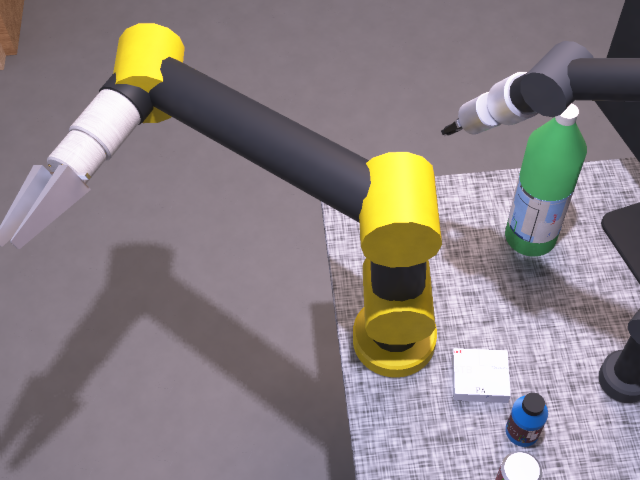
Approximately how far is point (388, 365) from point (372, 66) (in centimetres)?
156.5

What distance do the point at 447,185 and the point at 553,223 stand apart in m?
0.232

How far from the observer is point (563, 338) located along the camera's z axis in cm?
140.4

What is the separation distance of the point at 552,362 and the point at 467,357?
0.453ft

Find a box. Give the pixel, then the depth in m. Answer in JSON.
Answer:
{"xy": [480, 375], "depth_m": 1.342}

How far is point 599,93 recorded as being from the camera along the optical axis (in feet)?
3.048

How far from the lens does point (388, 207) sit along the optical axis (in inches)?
41.95

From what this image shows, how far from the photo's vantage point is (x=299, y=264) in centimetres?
232.6

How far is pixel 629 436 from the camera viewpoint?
51.54 inches

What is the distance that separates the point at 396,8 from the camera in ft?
9.445

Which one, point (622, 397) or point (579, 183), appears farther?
point (579, 183)

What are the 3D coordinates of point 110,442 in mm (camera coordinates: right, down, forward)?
(-487, 471, 2060)

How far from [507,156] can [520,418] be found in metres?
1.381

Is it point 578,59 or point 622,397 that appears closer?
point 578,59

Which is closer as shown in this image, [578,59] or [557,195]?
[578,59]

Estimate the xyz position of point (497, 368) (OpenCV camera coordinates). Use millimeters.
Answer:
(270, 196, 1348)

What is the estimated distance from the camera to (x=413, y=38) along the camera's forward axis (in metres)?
2.797

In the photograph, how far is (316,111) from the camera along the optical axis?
103.62 inches
